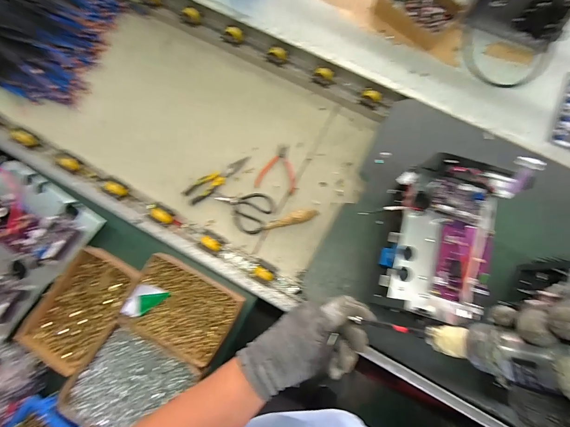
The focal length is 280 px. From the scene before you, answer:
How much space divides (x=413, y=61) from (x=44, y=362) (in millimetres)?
1104

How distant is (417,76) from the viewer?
2.553 feet

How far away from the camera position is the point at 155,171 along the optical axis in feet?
2.747

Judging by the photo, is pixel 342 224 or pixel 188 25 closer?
pixel 342 224

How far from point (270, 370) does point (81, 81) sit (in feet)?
3.232

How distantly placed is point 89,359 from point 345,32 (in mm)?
1011

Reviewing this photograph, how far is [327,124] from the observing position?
83.6 cm

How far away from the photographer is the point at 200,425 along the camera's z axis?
30.3 centimetres

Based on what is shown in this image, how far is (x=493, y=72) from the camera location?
753mm

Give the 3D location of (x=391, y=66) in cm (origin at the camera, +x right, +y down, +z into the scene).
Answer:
(29.3, -40.6, 78.5)

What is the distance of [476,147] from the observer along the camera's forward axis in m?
0.736

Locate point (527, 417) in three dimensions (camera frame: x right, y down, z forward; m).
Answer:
(0.186, 0.157, 0.218)

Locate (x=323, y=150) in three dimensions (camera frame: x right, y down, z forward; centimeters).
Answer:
(10.8, -17.7, 79.2)

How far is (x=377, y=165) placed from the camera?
2.280 feet

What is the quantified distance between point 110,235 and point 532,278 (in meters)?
0.920

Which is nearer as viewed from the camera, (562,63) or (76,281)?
(76,281)

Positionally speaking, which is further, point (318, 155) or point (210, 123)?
point (210, 123)

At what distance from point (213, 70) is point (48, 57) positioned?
1.665ft

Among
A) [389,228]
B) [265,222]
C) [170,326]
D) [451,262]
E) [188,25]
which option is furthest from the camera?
[188,25]

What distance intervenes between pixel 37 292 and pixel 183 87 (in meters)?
0.634

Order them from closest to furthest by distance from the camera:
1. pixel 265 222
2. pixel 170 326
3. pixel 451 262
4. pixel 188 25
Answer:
pixel 451 262
pixel 170 326
pixel 265 222
pixel 188 25

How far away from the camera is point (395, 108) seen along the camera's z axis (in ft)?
2.667

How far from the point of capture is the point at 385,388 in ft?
4.147
